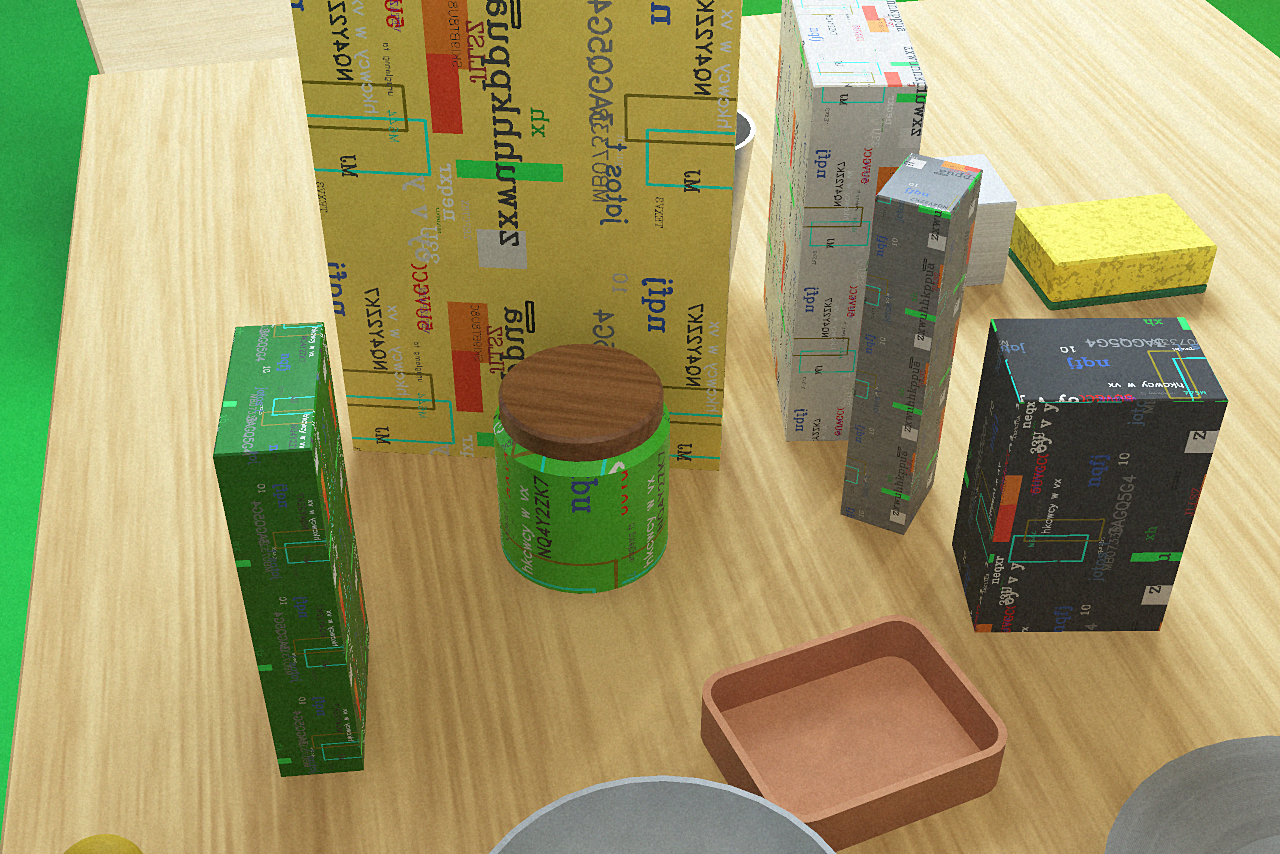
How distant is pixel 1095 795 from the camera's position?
0.707 meters

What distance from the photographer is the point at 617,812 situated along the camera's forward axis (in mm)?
659

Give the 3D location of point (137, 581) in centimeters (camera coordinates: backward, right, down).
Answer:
(-81.4, -26.4, 8.1)

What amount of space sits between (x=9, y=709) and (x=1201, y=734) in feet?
4.900

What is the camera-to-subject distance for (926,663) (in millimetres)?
752

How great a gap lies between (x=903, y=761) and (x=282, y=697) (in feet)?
0.931

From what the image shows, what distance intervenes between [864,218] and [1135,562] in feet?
0.733

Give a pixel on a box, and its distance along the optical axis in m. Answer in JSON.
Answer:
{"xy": [295, 544], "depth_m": 0.627}

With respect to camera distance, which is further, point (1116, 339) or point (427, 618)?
point (427, 618)

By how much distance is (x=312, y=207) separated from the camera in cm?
112.1

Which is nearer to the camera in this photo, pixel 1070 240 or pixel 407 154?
pixel 407 154

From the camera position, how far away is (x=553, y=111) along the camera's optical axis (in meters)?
0.756

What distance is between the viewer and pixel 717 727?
2.312 ft

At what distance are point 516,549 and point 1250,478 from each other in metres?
0.422

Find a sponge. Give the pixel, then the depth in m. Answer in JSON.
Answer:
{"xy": [1110, 251], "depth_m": 1.008}

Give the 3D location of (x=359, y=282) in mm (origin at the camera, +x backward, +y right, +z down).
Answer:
(-827, -150, -77)

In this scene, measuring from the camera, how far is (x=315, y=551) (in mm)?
630

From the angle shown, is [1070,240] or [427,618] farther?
[1070,240]

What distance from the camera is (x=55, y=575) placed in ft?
2.682
